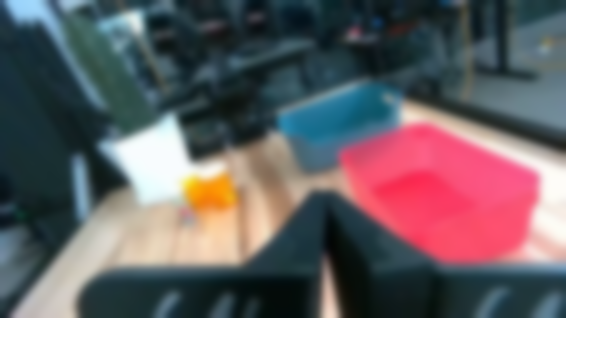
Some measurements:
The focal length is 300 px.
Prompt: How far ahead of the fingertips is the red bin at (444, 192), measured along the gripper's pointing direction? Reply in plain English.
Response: Roughly 229 millimetres ahead of the tips.

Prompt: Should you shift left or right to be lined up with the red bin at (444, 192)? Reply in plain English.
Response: Right, as far as I can tell.

